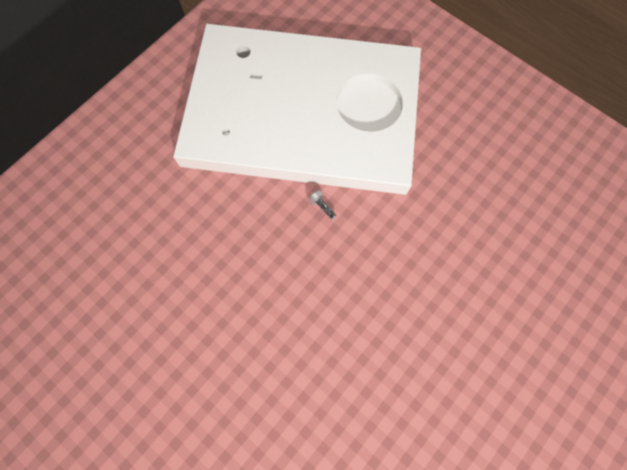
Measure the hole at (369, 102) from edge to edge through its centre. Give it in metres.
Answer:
0.051
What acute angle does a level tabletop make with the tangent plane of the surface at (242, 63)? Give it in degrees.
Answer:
0
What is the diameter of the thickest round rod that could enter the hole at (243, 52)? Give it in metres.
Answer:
0.011
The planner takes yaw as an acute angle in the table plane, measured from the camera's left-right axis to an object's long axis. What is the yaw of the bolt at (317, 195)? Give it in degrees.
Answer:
49
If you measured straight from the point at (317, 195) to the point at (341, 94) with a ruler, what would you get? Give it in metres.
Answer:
0.089
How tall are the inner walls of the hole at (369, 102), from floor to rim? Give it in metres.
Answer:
0.008
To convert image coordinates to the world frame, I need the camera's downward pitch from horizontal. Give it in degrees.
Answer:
74
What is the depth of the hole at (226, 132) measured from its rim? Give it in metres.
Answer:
0.005
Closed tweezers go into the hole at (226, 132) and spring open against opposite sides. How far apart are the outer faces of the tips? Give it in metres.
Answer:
0.006
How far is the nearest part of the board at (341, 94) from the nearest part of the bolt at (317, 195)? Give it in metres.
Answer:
0.008
